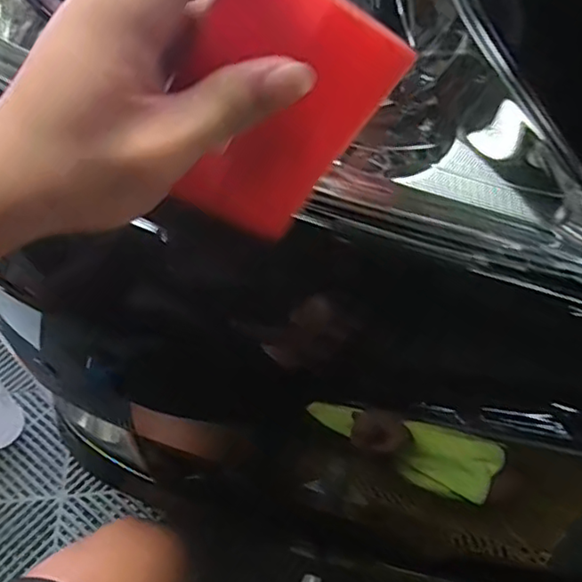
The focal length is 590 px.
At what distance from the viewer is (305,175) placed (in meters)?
0.268

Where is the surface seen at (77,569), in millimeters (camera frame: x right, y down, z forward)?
(-194, 254, 513)

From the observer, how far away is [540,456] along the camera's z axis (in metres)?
0.600

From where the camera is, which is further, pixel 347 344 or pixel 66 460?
pixel 66 460

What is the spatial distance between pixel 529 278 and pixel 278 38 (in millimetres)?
182

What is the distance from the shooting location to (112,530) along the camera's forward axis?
1.822ft

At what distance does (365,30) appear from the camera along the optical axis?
0.232 metres

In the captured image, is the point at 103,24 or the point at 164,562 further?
the point at 164,562

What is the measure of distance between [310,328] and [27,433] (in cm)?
51.3

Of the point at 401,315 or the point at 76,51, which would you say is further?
the point at 401,315

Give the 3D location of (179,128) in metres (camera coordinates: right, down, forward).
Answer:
(-0.040, -0.057, 0.218)

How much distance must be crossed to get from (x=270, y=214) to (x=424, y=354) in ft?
1.575

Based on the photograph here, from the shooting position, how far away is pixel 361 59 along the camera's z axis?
23.7 centimetres

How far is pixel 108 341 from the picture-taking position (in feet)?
2.292

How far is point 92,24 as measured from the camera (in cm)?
20.9

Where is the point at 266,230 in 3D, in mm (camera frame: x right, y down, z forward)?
(-12, -28, 283)

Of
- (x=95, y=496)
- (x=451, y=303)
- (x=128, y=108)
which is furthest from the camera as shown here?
(x=95, y=496)

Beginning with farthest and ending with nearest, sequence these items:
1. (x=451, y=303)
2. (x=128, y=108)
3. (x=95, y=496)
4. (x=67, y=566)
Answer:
(x=95, y=496) > (x=451, y=303) > (x=67, y=566) > (x=128, y=108)

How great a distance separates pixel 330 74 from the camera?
0.240 meters

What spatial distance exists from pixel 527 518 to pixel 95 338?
0.519 m

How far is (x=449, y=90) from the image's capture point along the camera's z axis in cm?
38.2

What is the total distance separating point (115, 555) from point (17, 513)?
0.397 metres

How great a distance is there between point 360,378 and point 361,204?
17.21 inches
